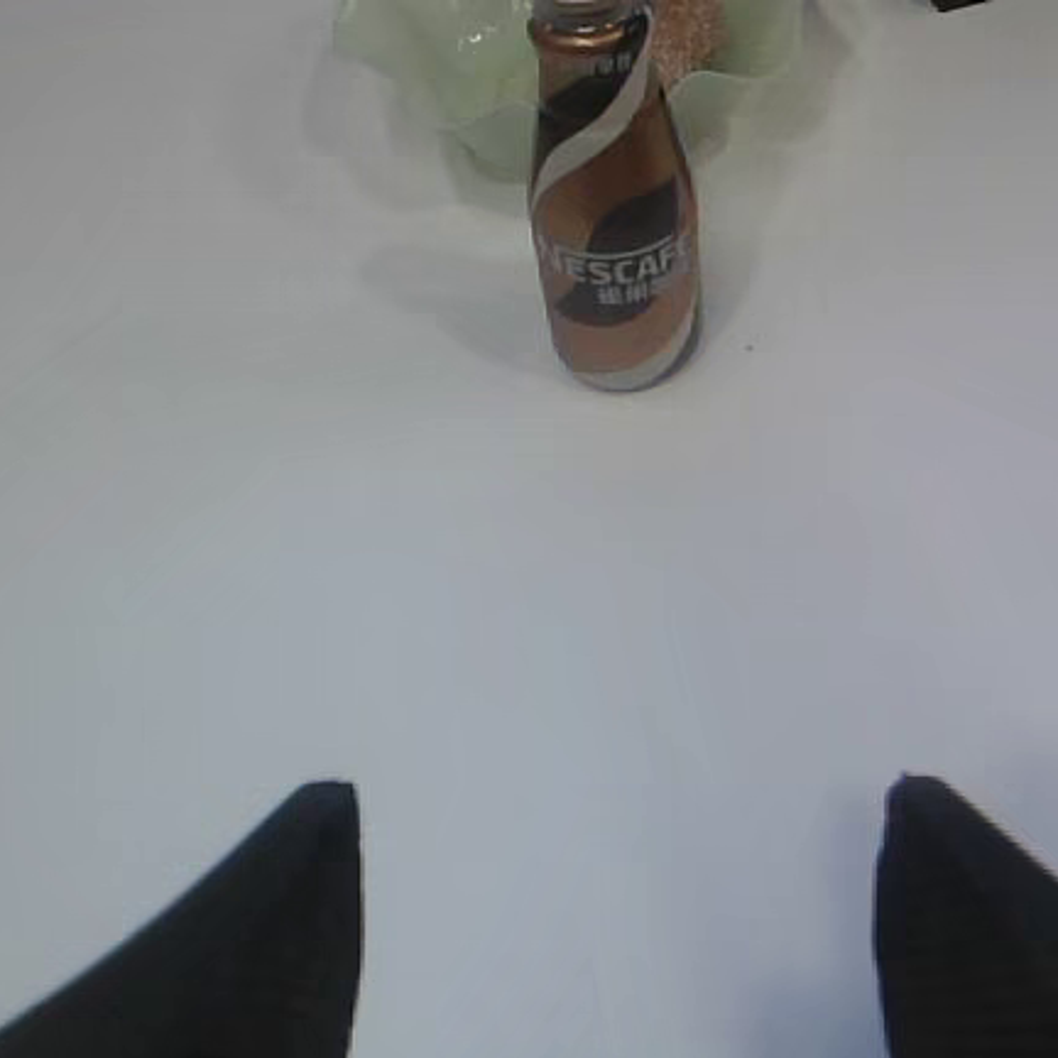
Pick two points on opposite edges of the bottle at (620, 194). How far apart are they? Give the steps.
True size: about 5.4 cm
Endpoints: (529, 197), (693, 192)
Size in the image = sqrt((693 - 529)^2 + (197 - 192)^2) = 164 px
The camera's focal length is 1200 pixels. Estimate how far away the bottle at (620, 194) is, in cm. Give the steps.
Depth = focal length * true size / size in the image = 1200 * 5.4 / 164 = 39.5 cm
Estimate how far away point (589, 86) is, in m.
0.359
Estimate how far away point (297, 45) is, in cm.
62.0
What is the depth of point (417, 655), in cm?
39.5
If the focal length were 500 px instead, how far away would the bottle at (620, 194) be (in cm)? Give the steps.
Depth = focal length * true size / size in the image = 500 * 5.4 / 164 = 16.5 cm
